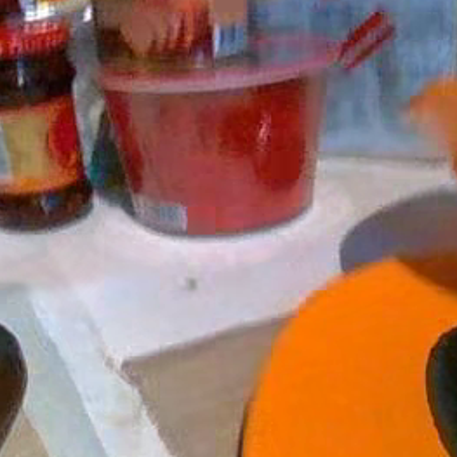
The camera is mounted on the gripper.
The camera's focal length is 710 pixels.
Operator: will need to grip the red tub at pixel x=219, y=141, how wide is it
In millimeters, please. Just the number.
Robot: 107
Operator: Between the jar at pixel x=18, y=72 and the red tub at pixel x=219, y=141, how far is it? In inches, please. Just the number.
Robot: 4.5
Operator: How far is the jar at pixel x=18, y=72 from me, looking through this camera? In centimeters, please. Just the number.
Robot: 37.4
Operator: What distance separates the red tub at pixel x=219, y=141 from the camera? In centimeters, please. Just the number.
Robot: 35.1
